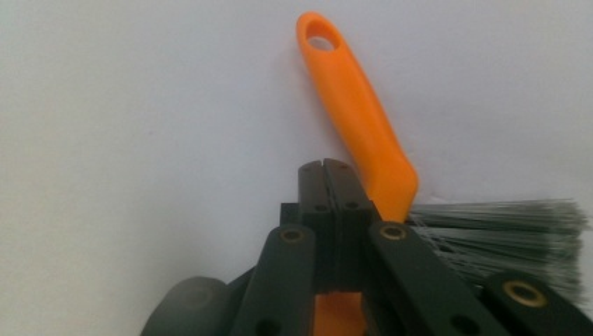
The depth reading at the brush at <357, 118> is 12.3 cm.
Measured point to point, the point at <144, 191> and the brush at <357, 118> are 9.6 cm apart.
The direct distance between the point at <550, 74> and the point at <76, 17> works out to 28.1 cm.
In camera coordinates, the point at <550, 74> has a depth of 15.7 cm.
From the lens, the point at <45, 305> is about 11.1 cm away.
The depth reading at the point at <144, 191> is 13.2 cm.
